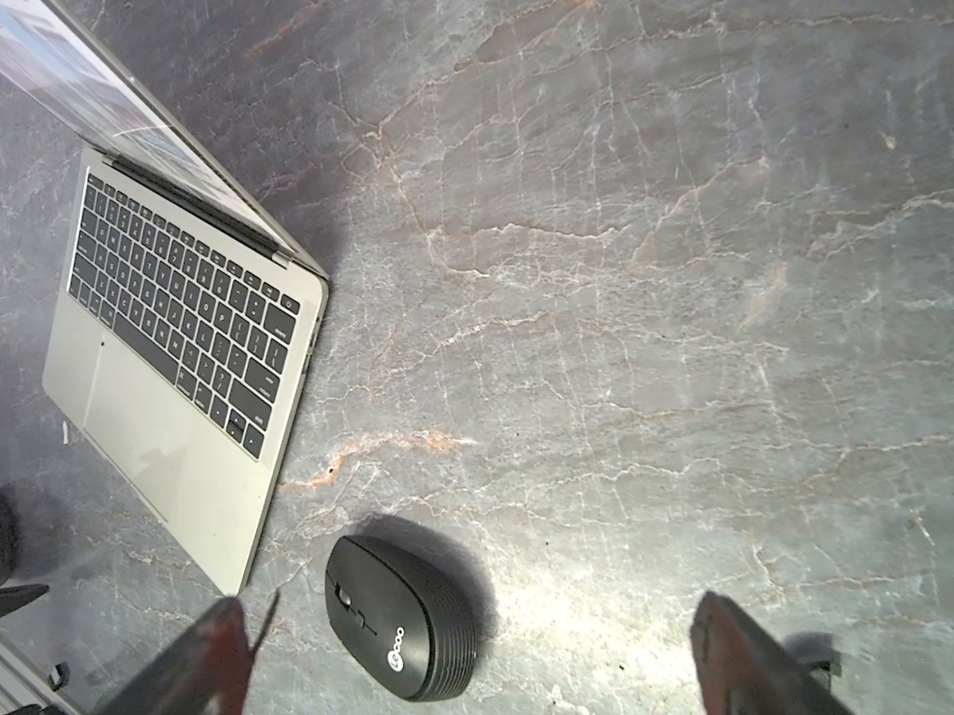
How wide do my fingers need to spread to hold the black mouse? Use centimetres.
Answer:
6.0
How long is the black mouse, as best you can tell? Use centimetres.
Answer:
9.3
How far back from the lens is the laptop? Use centimetres.
Answer:
37.0
